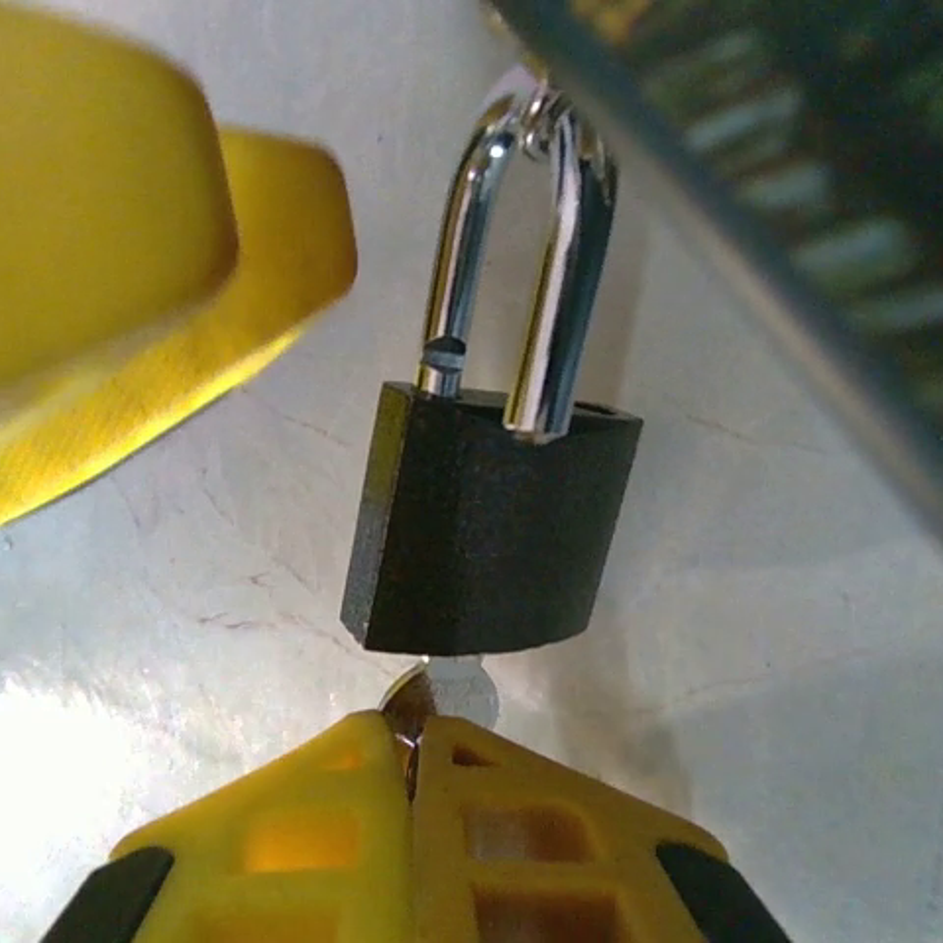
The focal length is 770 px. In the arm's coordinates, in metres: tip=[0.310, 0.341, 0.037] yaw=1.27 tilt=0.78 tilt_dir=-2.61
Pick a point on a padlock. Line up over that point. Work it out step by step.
Padlock: at (494, 492)
Going straight down, the gripper lands at: (510, 718)
Gap right in the picture ≈ 0.014 m (as if seen from straight overhead; perspective puts the point's pixel left of the landing spot)
Gap up in the picture ≈ 0.034 m
Picture right, in the arm's axes = (cos(yaw), sin(yaw)) = (cos(1.27), sin(1.27)) = (0.296, 0.955)
Picture up, in the arm's axes = (-sin(yaw), cos(yaw)) = (-0.955, 0.296)
Move = gap right × picture right + gap up × picture up = 0.014 × (0.296, 0.955) + 0.034 × (-0.955, 0.296) = (-0.028, 0.023) m
New position = tip + move = (0.310, 0.341) + (-0.028, 0.023) = (0.282, 0.364) m
Distance to move = √((-0.028)² + 0.023²) = 0.036 m
Lined up to begin with (within 0.02 m)? 0.036 ≥ 0.02, so no
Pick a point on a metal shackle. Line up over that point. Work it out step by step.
Metal shackle: at (529, 116)
Going straight down, the gripper lands at: (510, 718)
Gap right in the picture ≈ 0.018 m
Gap up in the picture ≈ 0.074 m
Picture right, in the arm's axes = (cos(yaw), sin(yaw)) = (cos(1.27), sin(1.27)) = (0.296, 0.955)
Picture up, in the arm's axes = (-sin(yaw), cos(yaw)) = (-0.955, 0.296)
Move = gap right × picture right + gap up × picture up = 0.018 × (0.296, 0.955) + 0.074 × (-0.955, 0.296) = (-0.065, 0.039) m
New position = tip + move = (0.310, 0.341) + (-0.065, 0.039) = (0.245, 0.380) m
Distance to move = √((-0.065)² + 0.039²) = 0.076 m
Lined up to begin with (within 0.02 m)? 0.076 ≥ 0.02, so no
